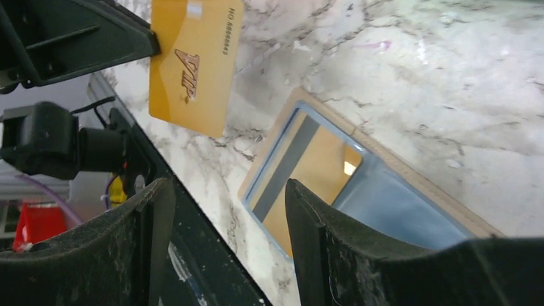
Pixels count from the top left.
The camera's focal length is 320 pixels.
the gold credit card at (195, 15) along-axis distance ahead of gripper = 8 cm
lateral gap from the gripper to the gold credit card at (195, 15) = left 2 cm
